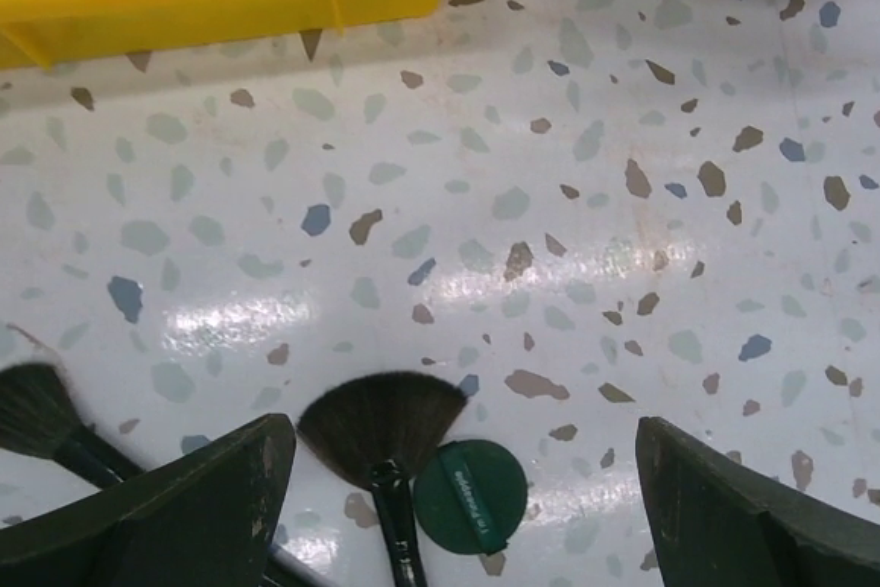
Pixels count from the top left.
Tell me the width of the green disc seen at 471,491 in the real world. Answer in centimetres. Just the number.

5.2

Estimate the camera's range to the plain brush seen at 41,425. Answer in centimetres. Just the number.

24.1

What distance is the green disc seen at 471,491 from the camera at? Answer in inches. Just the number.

10.4

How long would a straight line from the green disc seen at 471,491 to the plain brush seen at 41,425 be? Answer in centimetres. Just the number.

18.1

